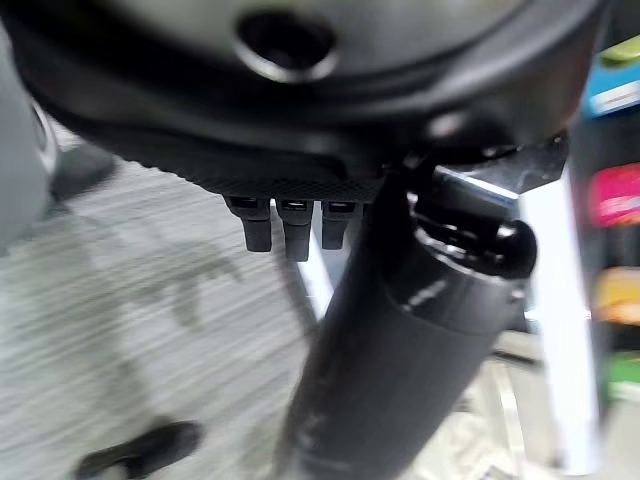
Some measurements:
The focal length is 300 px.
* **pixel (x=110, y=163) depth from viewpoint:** 0.499m.
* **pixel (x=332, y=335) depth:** 0.074m.
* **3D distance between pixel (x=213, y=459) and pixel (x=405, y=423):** 0.708m.
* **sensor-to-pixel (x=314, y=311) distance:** 0.729m.
